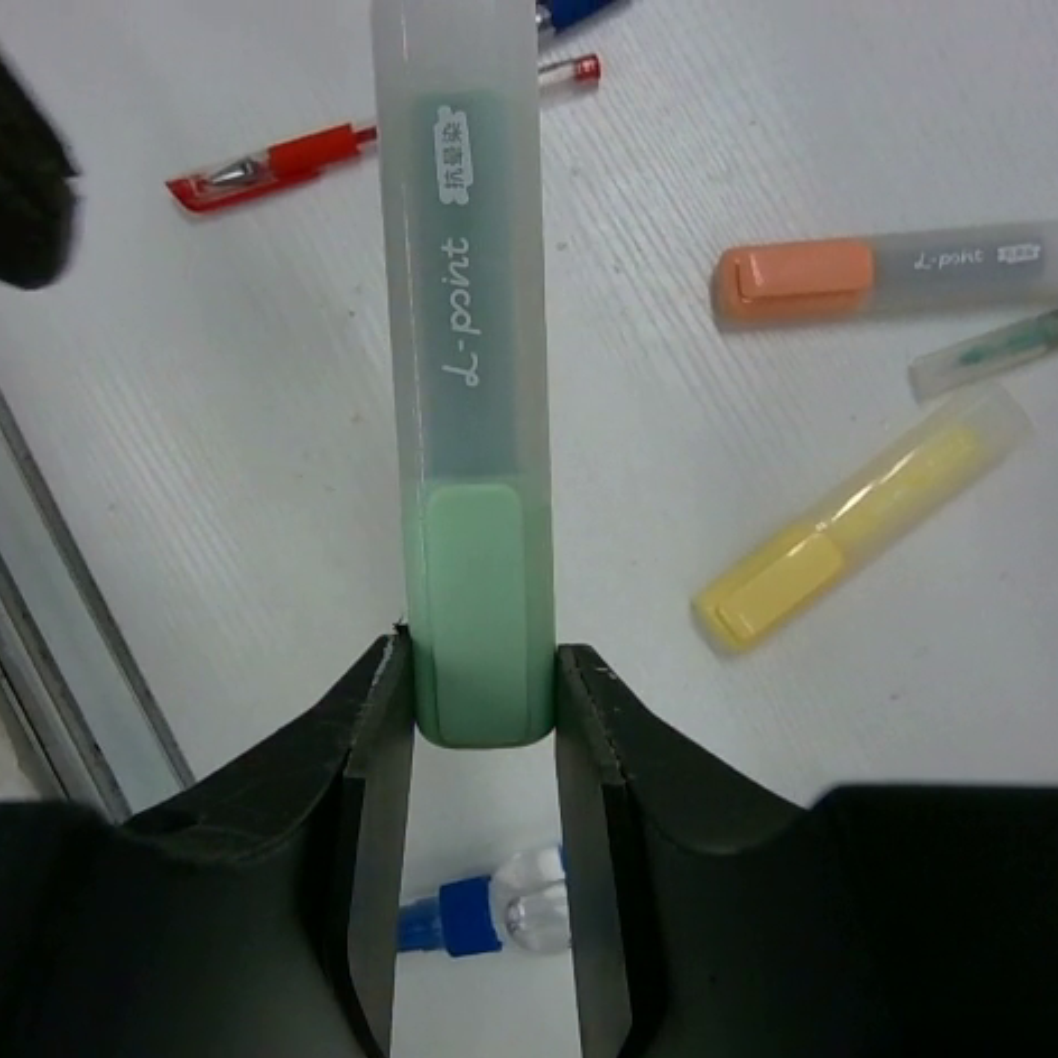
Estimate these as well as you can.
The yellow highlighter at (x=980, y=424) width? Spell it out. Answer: Two centimetres
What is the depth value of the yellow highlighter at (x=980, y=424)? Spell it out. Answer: Twenty-seven centimetres
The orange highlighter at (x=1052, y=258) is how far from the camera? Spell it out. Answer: Twenty-seven centimetres
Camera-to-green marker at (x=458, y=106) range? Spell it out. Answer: Twelve centimetres
